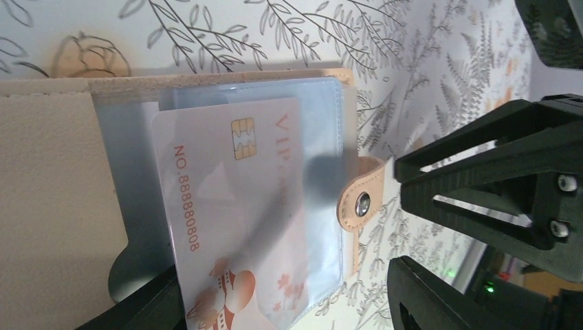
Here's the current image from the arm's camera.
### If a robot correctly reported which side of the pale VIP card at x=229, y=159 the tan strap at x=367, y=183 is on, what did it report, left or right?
right

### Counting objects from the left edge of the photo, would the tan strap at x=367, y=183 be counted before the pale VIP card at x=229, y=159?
no

